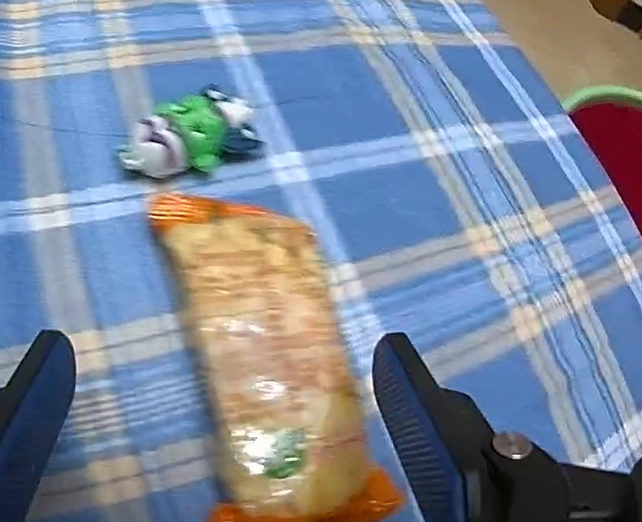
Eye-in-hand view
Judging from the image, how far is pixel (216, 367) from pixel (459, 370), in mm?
88 mm
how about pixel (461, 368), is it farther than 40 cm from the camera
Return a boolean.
false
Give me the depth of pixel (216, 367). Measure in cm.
13.4 cm
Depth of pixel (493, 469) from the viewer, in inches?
3.1 in
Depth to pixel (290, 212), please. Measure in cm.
18.5 cm
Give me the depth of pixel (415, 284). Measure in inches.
7.5 in
